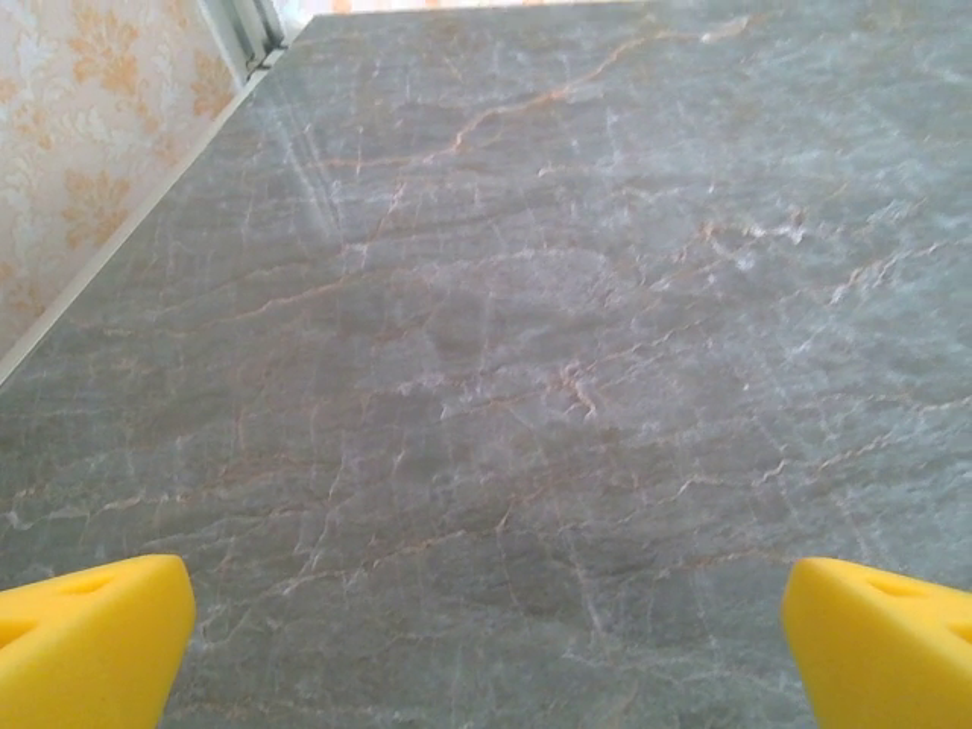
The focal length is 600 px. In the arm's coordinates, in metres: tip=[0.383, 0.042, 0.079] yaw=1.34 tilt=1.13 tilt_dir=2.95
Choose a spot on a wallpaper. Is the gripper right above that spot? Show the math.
Wallpaper: pixel (113, 84)
Spot straight below the gripper: (517, 682)
Offset right in the image ≈ -0.234 m
Offset up in the image ≈ 0.329 m
Image right, in the arm's axes = (cos(yaw), sin(yaw)) = (cos(1.34), sin(1.34)) = (0.229, 0.973)
Image up, in the arm's axes = (-sin(yaw), cos(yaw)) = (-0.973, 0.229)
Move = offset right × image right + offset up × image up = -0.234 × (0.229, 0.973) + 0.329 × (-0.973, 0.229) = (-0.374, -0.152) m
Goal = tip + move = (0.383, 0.042) + (-0.374, -0.152) = (0.009, -0.110) m
Length of the move = √((-0.374)² + (-0.152)²) = 0.404 m
Lined up (within 0.02 m)? 0.404 ≥ 0.02, so no
